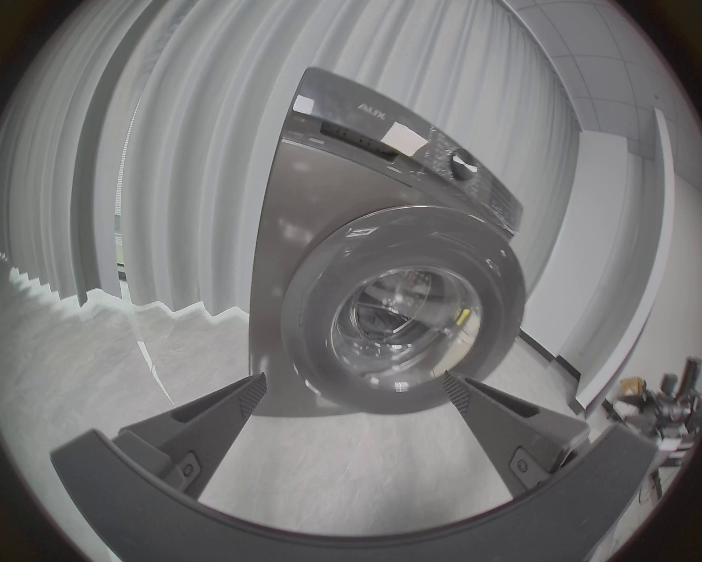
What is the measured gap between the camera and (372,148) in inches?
9.67

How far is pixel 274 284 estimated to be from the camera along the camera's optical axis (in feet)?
1.009

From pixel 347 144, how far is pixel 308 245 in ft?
0.534

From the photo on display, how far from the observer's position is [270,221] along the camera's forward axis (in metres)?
0.262

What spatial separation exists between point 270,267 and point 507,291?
414 mm

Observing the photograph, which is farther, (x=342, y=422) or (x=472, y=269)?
(x=342, y=422)

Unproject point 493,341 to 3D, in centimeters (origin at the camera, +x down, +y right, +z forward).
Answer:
(12.6, 29.5, 32.1)

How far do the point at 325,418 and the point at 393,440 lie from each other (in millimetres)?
261

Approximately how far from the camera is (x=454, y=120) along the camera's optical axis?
0.674m

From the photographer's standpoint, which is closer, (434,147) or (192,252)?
(434,147)

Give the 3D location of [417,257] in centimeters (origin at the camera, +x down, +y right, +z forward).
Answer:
(-3.5, 10.5, 28.1)

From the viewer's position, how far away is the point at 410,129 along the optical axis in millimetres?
240

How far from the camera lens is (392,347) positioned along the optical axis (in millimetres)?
508

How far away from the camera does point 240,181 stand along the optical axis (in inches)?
24.81

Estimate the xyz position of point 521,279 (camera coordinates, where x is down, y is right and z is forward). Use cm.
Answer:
(-0.2, 30.3, 26.2)

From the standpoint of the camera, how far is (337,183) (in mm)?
259

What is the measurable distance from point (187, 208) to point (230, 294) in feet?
1.424

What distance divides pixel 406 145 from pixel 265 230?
0.824 ft

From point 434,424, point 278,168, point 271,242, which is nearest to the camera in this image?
point 278,168

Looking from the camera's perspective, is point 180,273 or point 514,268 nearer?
point 514,268

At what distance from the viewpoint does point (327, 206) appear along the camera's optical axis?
0.273 m

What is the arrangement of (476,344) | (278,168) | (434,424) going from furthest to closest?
(434,424) > (476,344) > (278,168)

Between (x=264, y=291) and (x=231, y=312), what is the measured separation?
726 mm
